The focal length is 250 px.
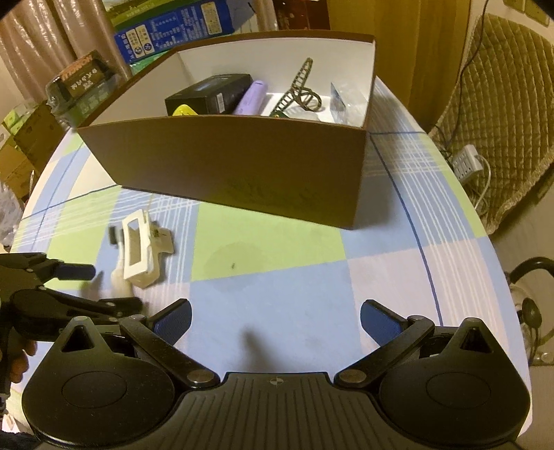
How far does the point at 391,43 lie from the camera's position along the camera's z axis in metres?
0.487

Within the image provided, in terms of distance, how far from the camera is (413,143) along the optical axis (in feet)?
0.975

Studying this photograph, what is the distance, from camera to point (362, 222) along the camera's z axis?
24.8 cm

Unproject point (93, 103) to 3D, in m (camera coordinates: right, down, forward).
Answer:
(-0.478, -0.361, 0.486)

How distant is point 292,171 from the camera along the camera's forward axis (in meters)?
0.201

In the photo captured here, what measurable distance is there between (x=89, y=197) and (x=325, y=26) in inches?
22.80

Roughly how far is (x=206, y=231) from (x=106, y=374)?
23.0 cm

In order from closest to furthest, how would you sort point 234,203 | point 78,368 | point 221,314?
point 78,368
point 221,314
point 234,203

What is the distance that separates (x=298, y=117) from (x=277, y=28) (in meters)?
0.331

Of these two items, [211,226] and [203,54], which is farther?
[203,54]

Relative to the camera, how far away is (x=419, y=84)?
23.05 inches

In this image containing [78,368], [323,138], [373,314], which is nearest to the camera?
[78,368]

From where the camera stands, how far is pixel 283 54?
32.3 cm

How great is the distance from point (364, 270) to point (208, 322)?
0.481 feet

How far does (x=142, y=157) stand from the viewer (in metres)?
0.252

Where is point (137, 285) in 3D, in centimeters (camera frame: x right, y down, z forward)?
(-14.1, 4.6, 23.8)

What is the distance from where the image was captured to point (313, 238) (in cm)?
24.8

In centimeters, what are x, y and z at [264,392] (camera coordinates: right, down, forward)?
(-0.2, 3.5, 5.2)

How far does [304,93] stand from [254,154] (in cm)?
20.7

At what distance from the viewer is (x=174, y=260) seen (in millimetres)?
261

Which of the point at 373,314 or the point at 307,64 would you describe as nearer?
the point at 373,314

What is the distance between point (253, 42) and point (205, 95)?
0.130m

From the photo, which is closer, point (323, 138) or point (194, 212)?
point (323, 138)
